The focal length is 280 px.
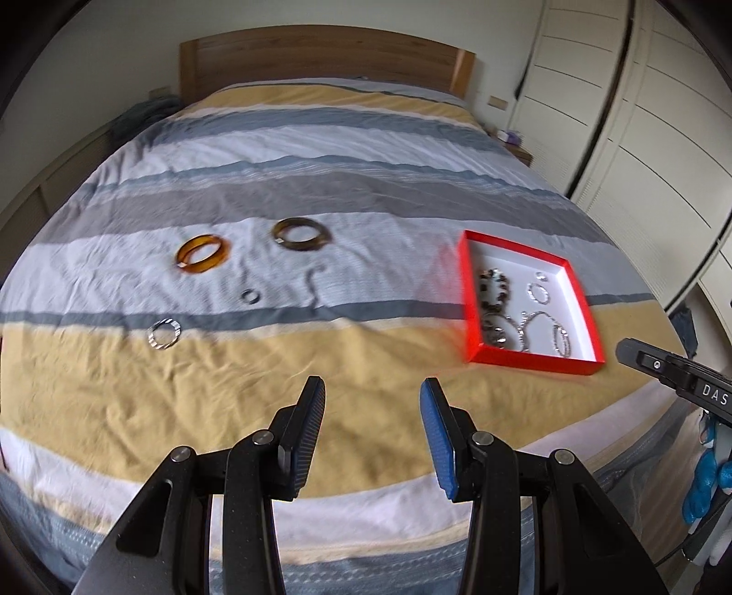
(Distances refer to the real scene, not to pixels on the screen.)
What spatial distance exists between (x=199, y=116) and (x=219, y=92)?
0.274m

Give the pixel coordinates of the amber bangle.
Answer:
(202,254)

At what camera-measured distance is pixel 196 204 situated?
0.413 metres

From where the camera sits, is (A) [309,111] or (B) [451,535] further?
(A) [309,111]

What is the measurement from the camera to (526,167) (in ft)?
2.965

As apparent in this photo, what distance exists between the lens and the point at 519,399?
0.267 m

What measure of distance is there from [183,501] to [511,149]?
6.936ft

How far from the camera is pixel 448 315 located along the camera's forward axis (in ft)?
1.088

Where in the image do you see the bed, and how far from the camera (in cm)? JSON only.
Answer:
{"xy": [366, 192], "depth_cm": 47.8}

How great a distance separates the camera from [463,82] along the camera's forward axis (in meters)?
1.337

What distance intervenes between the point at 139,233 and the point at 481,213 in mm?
637

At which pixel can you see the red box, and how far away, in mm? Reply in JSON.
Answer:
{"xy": [471, 293], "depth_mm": 322}

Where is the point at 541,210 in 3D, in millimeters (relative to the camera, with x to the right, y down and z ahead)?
(435, -262, 599)

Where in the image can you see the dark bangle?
[301,235]

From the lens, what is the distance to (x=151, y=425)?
191 millimetres

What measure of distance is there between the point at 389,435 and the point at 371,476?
0.040 meters

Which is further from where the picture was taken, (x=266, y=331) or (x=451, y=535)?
(x=266, y=331)

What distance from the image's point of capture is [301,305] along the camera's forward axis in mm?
306

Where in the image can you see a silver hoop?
[164, 333]

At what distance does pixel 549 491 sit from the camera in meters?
0.052

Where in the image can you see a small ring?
(250, 296)

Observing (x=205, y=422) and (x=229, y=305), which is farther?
(x=229, y=305)

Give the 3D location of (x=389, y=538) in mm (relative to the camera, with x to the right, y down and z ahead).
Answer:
(13, 179, 170)
